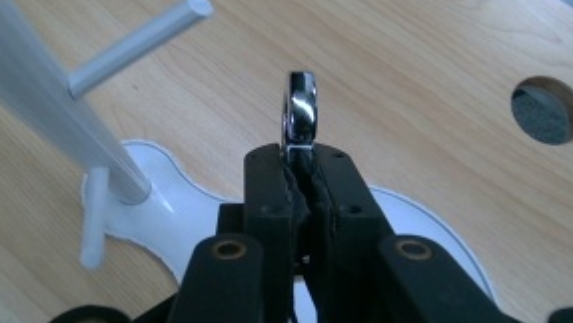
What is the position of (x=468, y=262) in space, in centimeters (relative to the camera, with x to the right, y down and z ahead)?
(10.1, 5.6, 24.9)

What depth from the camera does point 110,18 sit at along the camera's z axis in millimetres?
287

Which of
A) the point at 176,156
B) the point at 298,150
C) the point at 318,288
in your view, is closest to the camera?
the point at 318,288

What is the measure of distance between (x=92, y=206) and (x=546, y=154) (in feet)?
0.889

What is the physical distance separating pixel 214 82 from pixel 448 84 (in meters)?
0.155

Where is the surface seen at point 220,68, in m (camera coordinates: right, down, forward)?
(-0.044, -0.061, 0.284)

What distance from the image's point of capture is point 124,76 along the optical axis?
10.88 inches

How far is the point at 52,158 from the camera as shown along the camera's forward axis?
0.842ft

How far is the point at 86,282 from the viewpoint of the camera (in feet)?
0.784

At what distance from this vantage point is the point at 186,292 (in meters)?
0.062

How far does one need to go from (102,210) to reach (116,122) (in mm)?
126

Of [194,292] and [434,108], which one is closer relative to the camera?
[194,292]

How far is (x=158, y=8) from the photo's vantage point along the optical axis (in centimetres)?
29.2

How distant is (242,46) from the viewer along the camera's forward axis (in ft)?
0.951

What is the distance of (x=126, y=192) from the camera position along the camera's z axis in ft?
0.720

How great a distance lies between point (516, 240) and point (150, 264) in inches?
8.53

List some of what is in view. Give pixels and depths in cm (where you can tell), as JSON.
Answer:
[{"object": "shiny metal ring", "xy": [300, 112]}, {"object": "white peg", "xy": [138, 40], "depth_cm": 11.3}]

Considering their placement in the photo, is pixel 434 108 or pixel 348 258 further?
pixel 434 108
